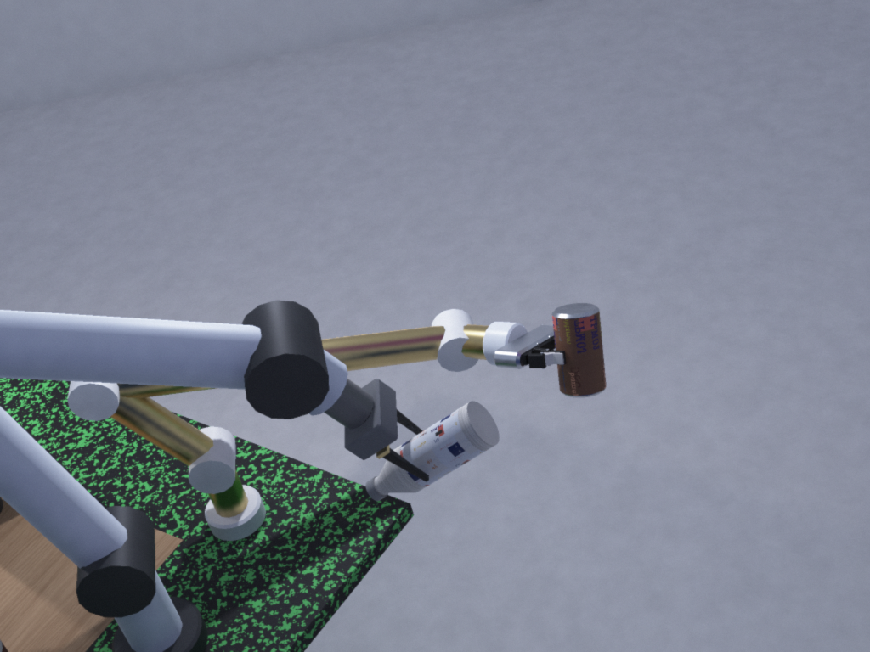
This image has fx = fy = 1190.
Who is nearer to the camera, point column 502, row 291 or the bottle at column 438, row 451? The bottle at column 438, row 451 sits closer.
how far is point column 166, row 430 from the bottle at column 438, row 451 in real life Around 1.4 feet, point to point.
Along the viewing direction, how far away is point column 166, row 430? 5.4 feet or so.
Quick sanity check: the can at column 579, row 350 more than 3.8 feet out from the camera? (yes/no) Yes.
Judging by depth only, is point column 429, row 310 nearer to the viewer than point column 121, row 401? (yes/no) No.
